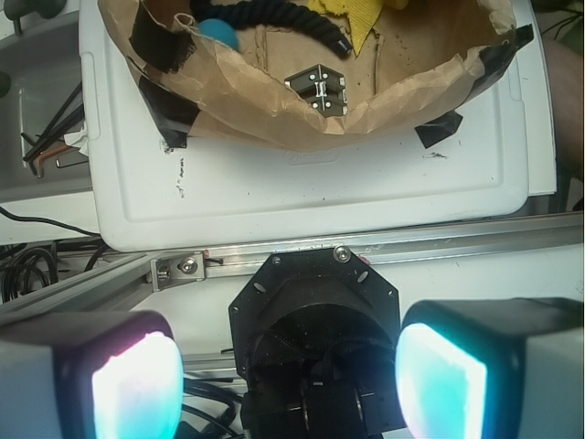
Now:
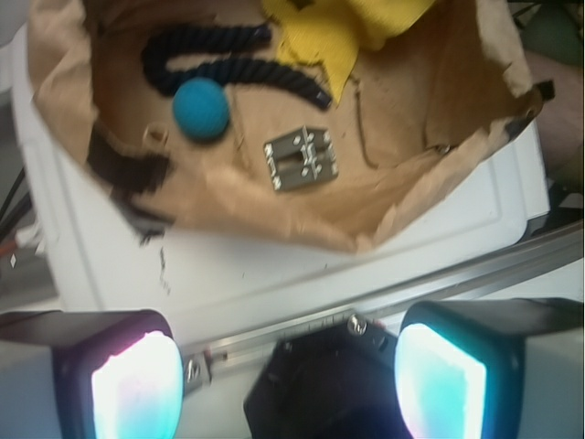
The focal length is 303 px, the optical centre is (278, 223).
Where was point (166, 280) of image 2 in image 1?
[182, 186]
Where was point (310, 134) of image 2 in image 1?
[324, 74]
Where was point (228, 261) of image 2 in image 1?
[238, 178]
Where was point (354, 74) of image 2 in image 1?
[376, 29]
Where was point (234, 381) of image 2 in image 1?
[225, 287]
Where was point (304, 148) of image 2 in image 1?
[317, 83]
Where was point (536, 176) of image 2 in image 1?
[544, 153]
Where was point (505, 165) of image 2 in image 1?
[514, 135]
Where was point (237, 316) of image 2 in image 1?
[237, 228]
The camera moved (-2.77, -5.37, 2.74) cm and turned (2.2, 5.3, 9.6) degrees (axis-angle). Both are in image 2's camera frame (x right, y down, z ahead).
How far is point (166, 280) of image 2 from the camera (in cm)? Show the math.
In image 1: (182, 186)
Lens distortion: small
Corrected for the turn = (182, 186) rotated by (-2.2, -5.3, -9.6) degrees = (147, 216)
Shift in y = 216 - 280 = -64 px
Pixels from centre = 216 - 223 = -7 px
Depth = (focal length · move down - pixels from centre · move ahead) / shift = (303 · (-5.37) - (-7) · 2.74) / (-64) = (-1627.11 - (-19.18)) / (-64) = -1607.93 / (-64) = 25.1 cm
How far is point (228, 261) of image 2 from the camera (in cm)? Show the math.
In image 1: (238, 178)
Lens distortion: small
Corrected for the turn = (238, 178) rotated by (-2.2, -5.3, -9.6) degrees = (203, 199)
Shift in y = 199 - 261 = -62 px
Pixels from centre = 199 - 223 = -24 px
Depth = (focal length · move down - pixels from centre · move ahead) / shift = (303 · (-5.37) - (-24) · 2.74) / (-62) = (-1627.11 - (-65.76)) / (-62) = -1561.35 / (-62) = 25.2 cm
